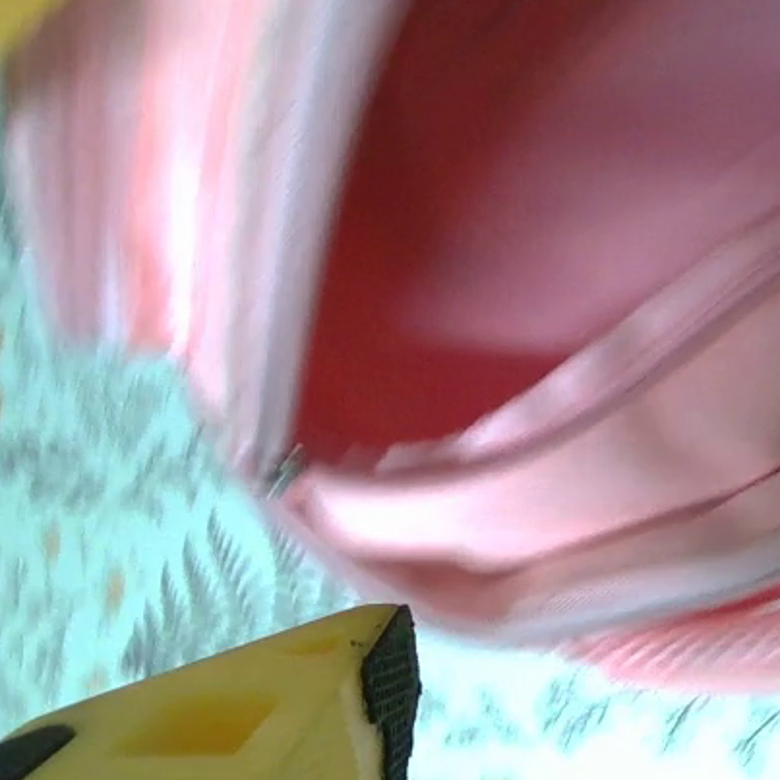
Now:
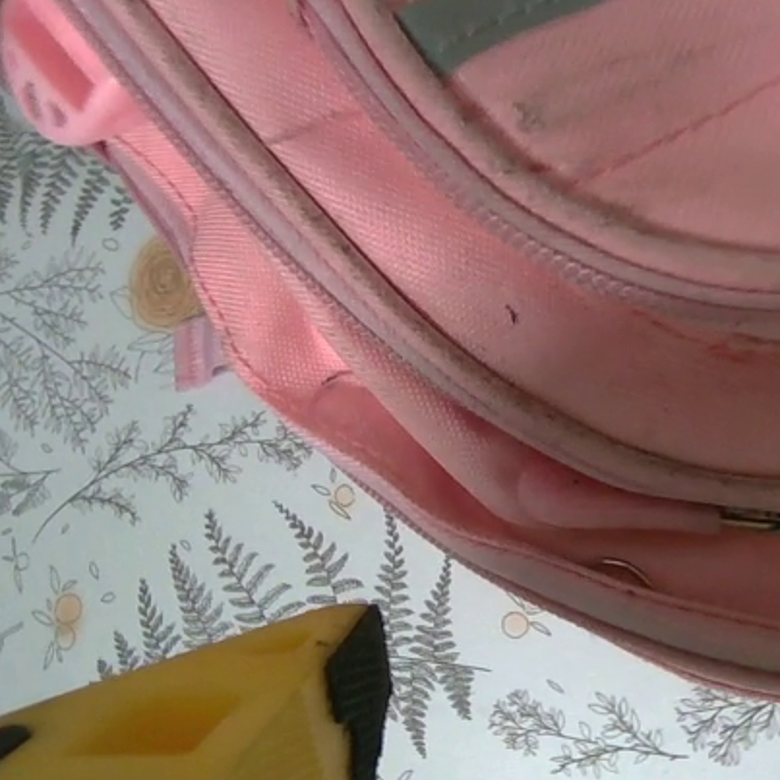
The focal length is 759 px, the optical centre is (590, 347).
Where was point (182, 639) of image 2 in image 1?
[189, 619]
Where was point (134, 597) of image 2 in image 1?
[158, 582]
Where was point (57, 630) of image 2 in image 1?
[107, 606]
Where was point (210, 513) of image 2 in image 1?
[212, 515]
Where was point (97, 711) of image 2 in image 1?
on the gripper
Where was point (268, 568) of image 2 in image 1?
[249, 565]
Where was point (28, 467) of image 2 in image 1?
[92, 475]
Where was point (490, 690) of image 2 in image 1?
hidden
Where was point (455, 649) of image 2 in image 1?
hidden
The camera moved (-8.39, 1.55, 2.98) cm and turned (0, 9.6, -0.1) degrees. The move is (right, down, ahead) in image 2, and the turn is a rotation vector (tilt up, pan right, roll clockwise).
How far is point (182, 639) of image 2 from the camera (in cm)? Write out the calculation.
Same point in image 1: (189, 619)
Lens distortion: small
Without the rotation = (189, 619) rotated by (0, -9.6, 0.1) degrees = (8, 649)
Parallax in x = 8 − 182 = -174 px
Pixels from centre = 8 − 590 = -582 px
Depth = (focal length × move right − pixels from centre × move ahead) / parallax = (759 × (-8.39) − (-582) × 2.98) / (-174) = (-6368.01 − (-1734.36)) / (-174) = -4633.65 / (-174) = 26.6 cm
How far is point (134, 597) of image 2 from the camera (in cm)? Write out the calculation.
Same point in image 1: (158, 582)
Lens distortion: small
Without the rotation = (158, 582) rotated by (0, -9.6, 0.1) degrees = (-31, 610)
Parallax in x = -31 − 134 = -165 px
Pixels from centre = -31 − 590 = -621 px
Depth = (focal length × move right − pixels from centre × move ahead) / parallax = (759 × (-8.39) − (-621) × 2.98) / (-165) = (-6368.01 − (-1850.58)) / (-165) = -4517.43 / (-165) = 27.4 cm
